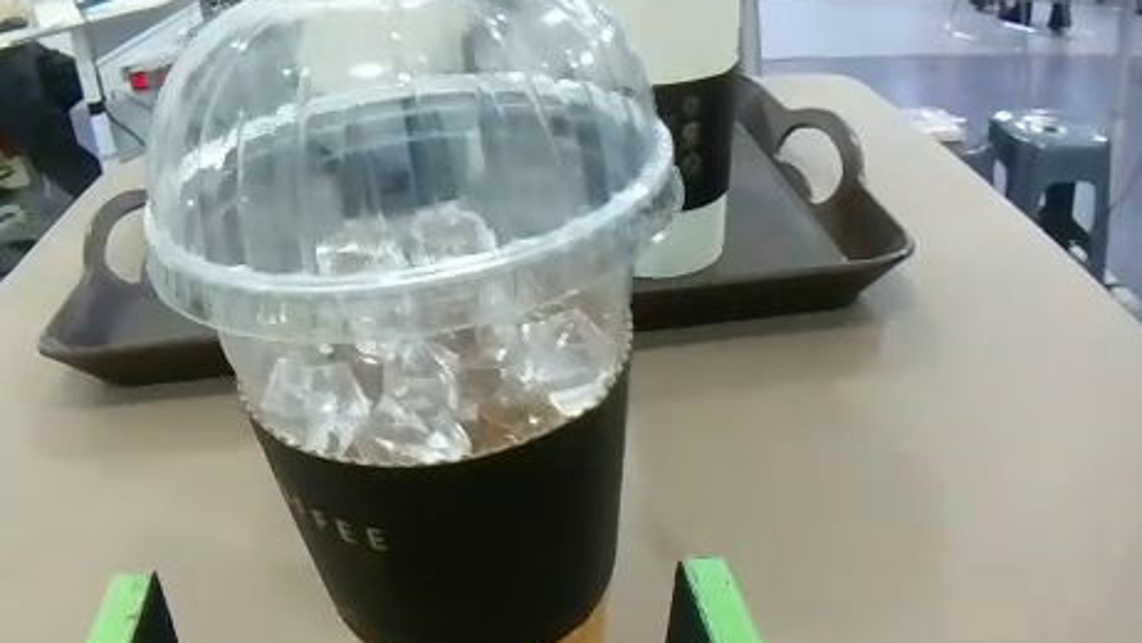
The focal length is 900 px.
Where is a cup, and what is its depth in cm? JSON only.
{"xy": [406, 221], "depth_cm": 12.0}
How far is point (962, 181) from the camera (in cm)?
47.2
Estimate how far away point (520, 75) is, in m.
0.121
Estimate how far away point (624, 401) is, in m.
0.163
